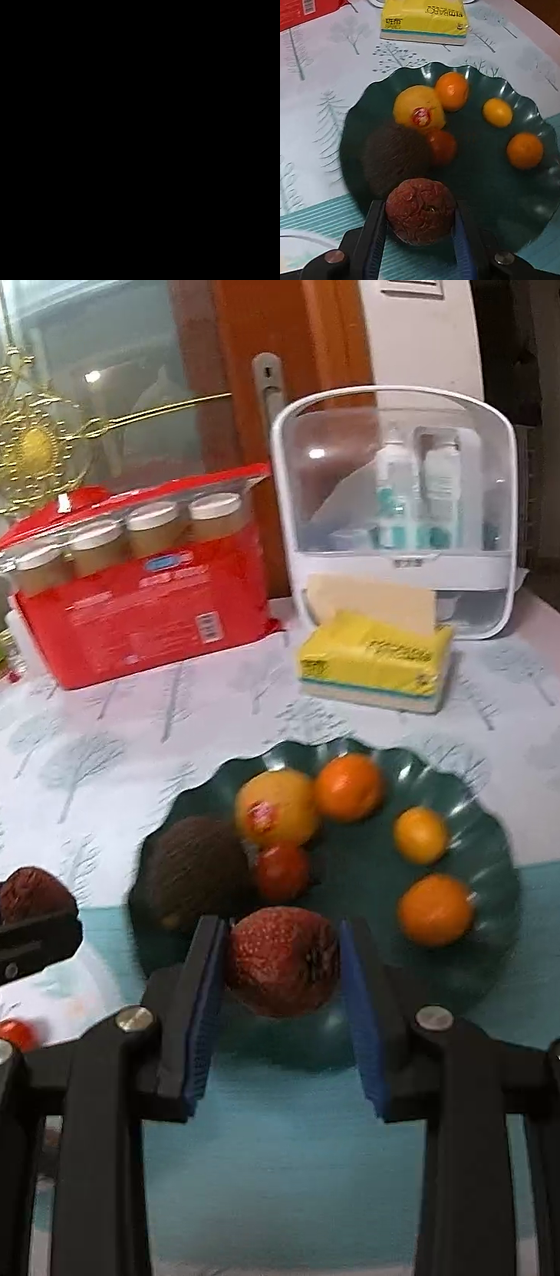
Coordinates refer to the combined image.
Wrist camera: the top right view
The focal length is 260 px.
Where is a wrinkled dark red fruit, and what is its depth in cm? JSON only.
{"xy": [420, 216], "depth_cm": 10.2}
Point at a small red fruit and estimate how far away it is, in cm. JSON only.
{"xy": [441, 147], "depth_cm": 24.3}
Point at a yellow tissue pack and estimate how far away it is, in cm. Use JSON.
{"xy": [425, 18], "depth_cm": 35.1}
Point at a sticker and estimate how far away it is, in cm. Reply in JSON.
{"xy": [418, 110], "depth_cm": 24.4}
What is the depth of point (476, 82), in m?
0.319
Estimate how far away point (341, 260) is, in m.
0.075
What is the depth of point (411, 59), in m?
0.362
